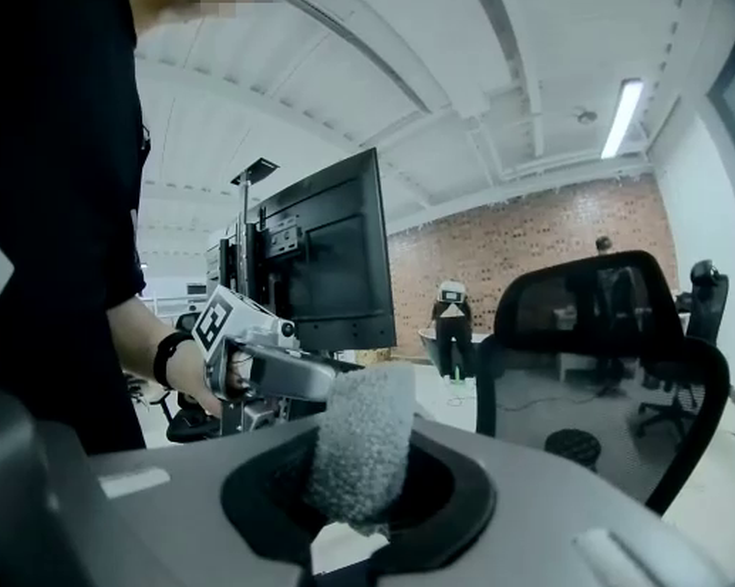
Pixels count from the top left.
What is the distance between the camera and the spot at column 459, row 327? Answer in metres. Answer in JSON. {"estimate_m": 2.6}
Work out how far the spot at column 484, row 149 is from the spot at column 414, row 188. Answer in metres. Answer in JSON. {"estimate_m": 1.2}
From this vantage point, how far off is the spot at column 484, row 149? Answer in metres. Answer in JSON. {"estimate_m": 2.1}
